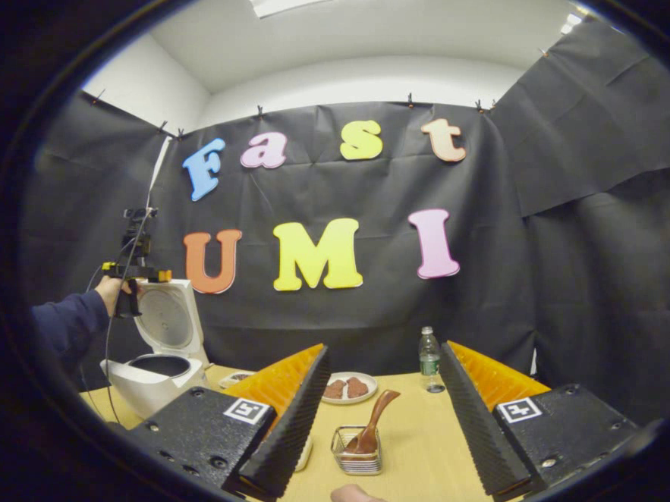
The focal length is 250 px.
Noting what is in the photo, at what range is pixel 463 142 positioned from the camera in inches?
37.05

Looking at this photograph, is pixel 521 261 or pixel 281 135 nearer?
pixel 521 261

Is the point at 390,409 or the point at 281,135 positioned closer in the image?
the point at 390,409

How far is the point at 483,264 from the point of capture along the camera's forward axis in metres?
0.847

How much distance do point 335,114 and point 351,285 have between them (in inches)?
37.61

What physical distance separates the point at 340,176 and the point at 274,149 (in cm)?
37.8

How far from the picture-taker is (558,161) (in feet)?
1.818

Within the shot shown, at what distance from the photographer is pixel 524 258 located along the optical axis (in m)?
0.790

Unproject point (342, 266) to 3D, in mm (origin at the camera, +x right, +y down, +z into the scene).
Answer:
(29, 69, 953)

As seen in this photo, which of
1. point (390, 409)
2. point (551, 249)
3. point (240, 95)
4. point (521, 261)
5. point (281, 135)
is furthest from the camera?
point (240, 95)

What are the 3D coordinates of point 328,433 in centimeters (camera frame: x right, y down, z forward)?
(-4.6, 47.5, 41.4)

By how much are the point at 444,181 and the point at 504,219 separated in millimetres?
323

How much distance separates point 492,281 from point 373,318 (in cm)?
51.2

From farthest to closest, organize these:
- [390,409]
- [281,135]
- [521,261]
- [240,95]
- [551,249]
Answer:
[240,95] > [281,135] > [521,261] > [551,249] > [390,409]

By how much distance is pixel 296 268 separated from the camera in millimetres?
972

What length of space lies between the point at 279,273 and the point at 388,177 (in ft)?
2.124

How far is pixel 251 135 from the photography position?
109.7 cm

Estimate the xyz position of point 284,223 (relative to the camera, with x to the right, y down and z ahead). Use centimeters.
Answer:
(-21.7, -13.0, 101.0)

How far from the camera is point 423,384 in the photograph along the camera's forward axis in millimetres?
601

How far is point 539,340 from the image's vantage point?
0.698 metres

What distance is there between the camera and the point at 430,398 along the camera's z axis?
51.9 centimetres

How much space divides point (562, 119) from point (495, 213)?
1.881ft

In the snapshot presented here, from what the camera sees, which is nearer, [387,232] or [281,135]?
[387,232]
